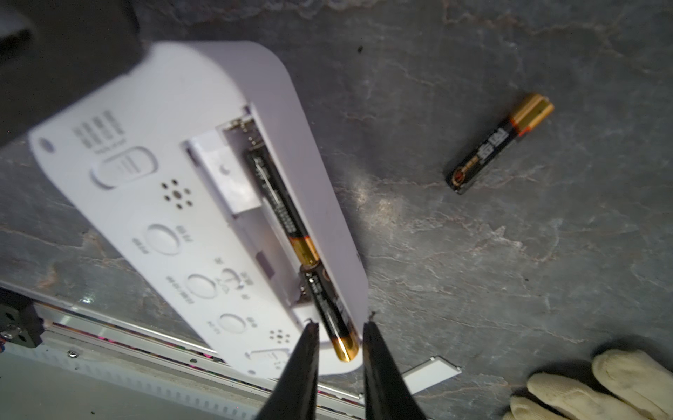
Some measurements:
Between pixel (x=499, y=219) and pixel (x=326, y=62), the more distant from the lens is pixel (x=499, y=219).
A string stretched from pixel (x=117, y=362) to pixel (x=331, y=372) would measure 27 cm.
From the viewpoint of this photo, pixel (x=471, y=392) is 20 cm away.
Comparing pixel (x=117, y=362) with pixel (x=331, y=372), the nearer to the camera is pixel (x=331, y=372).
The z-distance from the camera to pixel (x=463, y=66) is 9 cm.
The picture puts pixel (x=94, y=366) at a depth of 25 cm.
